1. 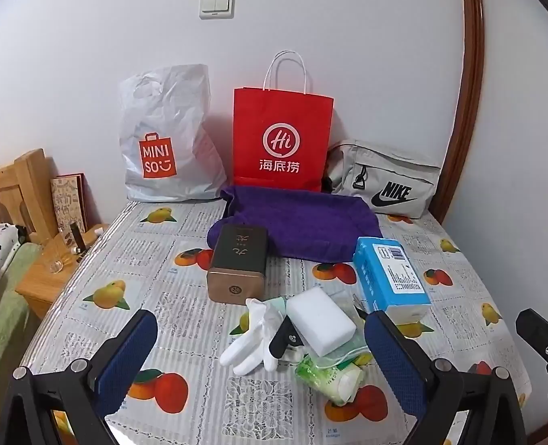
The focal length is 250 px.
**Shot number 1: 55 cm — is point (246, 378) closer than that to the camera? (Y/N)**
Y

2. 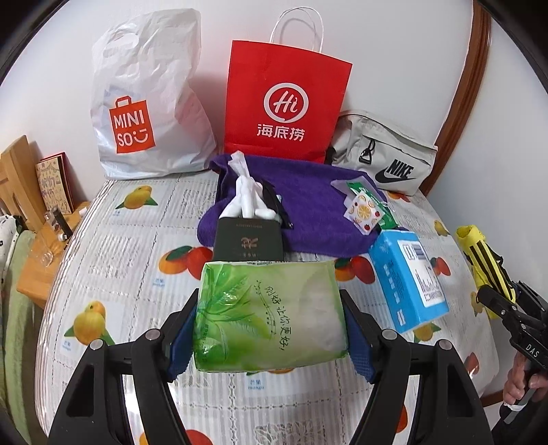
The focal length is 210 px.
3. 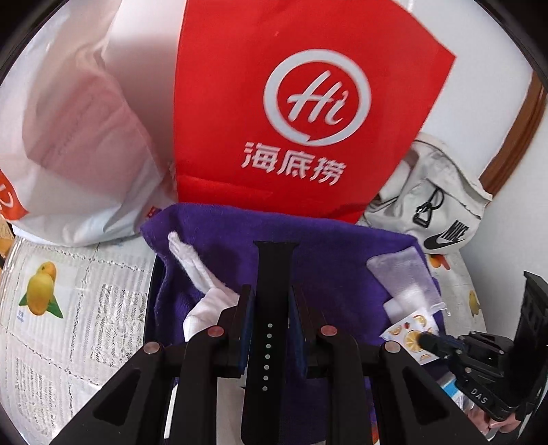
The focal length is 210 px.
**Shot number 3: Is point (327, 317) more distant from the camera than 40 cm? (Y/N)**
N

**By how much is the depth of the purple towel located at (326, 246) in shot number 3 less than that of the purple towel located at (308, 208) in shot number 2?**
13.7 cm

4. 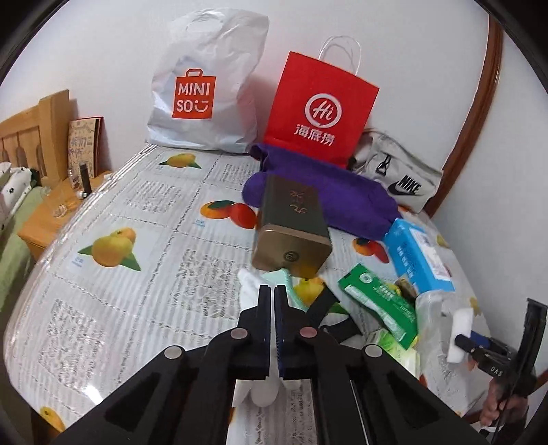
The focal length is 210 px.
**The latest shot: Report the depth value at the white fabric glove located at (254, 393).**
Roughly 13.7 cm

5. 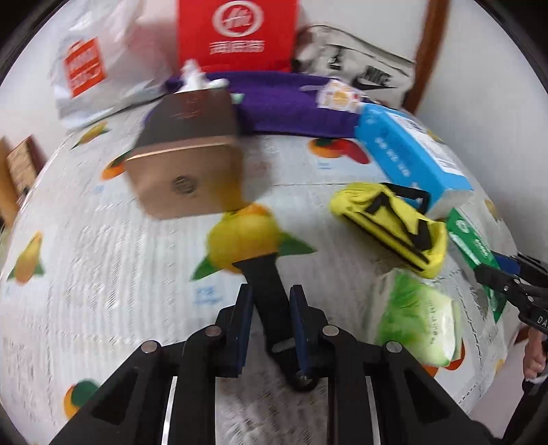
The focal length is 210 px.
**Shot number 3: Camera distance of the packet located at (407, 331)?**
Roughly 17.6 cm

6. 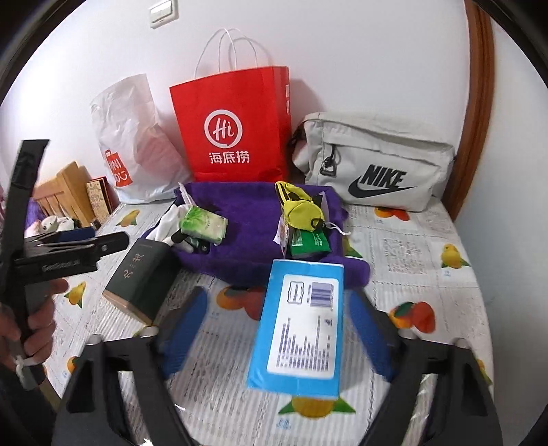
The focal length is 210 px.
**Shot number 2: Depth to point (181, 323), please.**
Roughly 8.0 cm

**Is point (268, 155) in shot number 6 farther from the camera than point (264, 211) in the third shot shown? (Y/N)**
Y

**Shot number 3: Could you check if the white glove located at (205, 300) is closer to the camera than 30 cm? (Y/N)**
Y

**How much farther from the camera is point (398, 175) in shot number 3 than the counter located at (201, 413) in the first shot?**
3.4 cm

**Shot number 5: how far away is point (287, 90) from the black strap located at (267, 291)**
Roughly 37.7 cm

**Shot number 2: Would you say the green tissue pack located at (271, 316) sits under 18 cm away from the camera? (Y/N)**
Y

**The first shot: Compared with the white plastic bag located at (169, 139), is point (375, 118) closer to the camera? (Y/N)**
N

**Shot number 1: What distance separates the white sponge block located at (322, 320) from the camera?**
Roughly 26.4 cm

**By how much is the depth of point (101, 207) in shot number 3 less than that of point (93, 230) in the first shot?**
58.3 cm

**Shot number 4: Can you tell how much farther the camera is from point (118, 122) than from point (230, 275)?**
Roughly 24.6 cm

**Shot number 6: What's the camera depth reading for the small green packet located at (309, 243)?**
Roughly 29.3 cm

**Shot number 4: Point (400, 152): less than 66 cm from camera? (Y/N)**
Y

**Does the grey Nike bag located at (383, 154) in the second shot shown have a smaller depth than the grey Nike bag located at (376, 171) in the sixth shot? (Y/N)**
N

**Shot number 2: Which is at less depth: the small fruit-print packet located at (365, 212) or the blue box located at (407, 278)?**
The blue box

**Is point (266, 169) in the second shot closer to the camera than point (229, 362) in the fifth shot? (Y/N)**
N

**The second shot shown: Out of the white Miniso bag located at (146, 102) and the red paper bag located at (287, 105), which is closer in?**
The white Miniso bag

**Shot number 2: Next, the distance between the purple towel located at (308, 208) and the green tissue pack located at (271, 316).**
Roughly 30.7 cm

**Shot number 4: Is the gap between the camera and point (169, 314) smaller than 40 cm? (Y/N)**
Y

